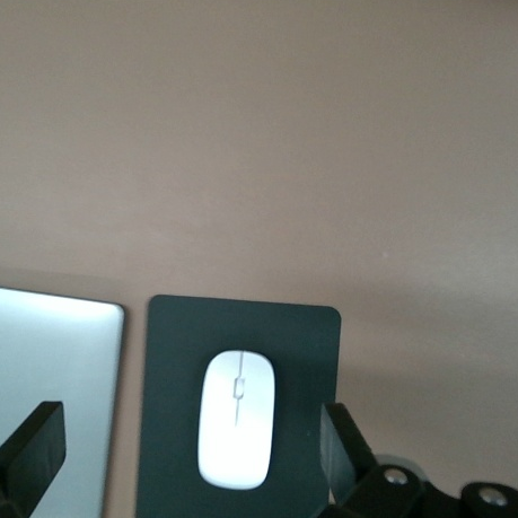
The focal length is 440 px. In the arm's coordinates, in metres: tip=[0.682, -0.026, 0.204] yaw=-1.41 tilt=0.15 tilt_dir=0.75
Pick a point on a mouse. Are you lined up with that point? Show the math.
Mouse: at (237, 388)
Where the gripper would land: (229, 344)
Gap right in the image ≈ 0.007 m
Gap up in the image ≈ -0.034 m
Image right, in the arm's axes = (cos(yaw), sin(yaw)) = (cos(-1.41), sin(-1.41)) = (0.160, -0.987)
Image up, in the arm's axes = (-sin(yaw), cos(yaw)) = (0.987, 0.160)
Move = gap right · image right + gap up · image up = 0.007 · (0.160, -0.987) + (-0.034) · (0.987, 0.160) = (-0.032, -0.012) m
New position = tip + move = (0.682, -0.026) + (-0.032, -0.012) = (0.650, -0.038) m
Distance to move = √((-0.032)² + (-0.012)²) = 0.034 m
Lined up (within 0.02 m)? 0.034 ≥ 0.02, so no
